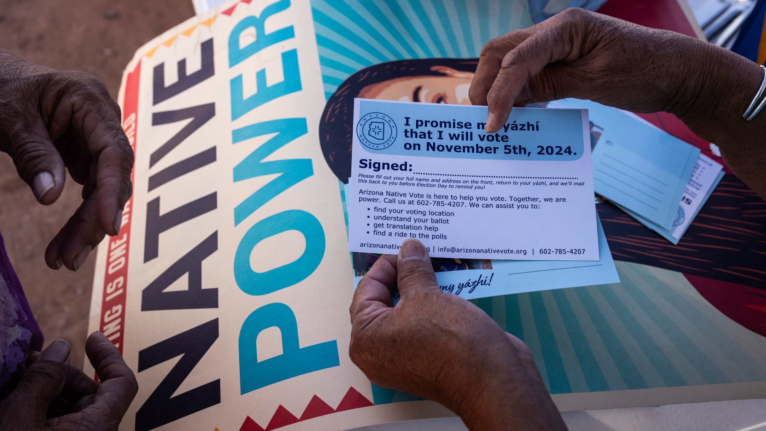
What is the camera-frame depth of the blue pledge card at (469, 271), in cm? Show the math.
Opposite edges: (354, 285), (610, 252)
Actual span parallel to the image plane ≈ 15.4 cm
Apparent span = √((610 - 354)² + (285 - 252)²) = 258 px
Focal length ≈ 540 px
Distance from the camera = focal length · actual span / apparent span = 540 · 15.4 / 258 = 32.2 cm
